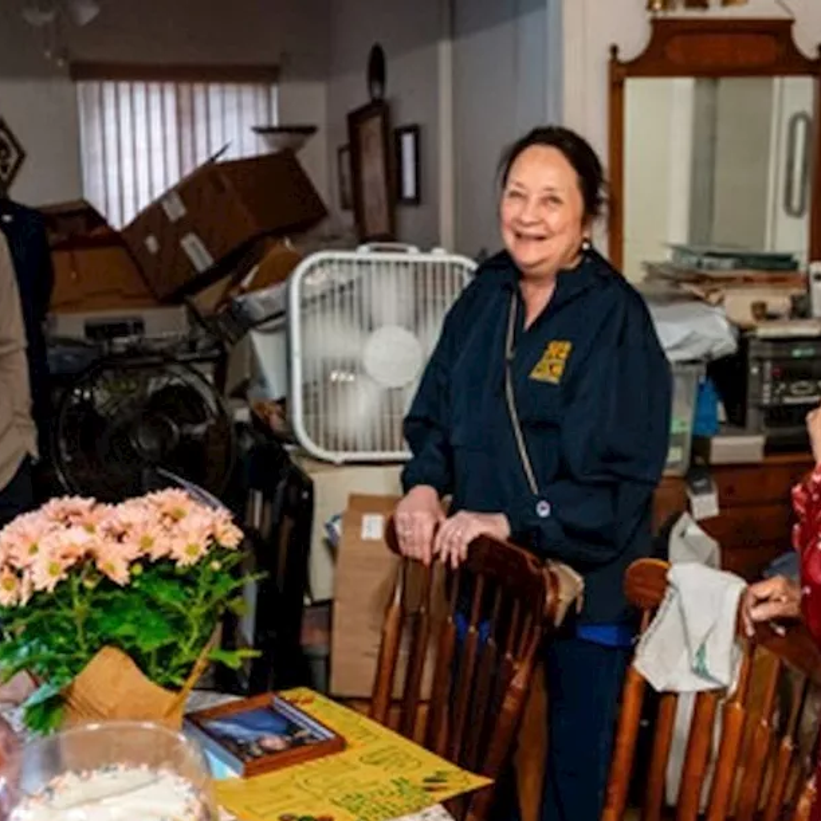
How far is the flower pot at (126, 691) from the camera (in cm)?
139.6
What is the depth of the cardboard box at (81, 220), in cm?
569.1
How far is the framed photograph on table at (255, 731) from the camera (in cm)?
161.8
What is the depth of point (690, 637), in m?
1.57
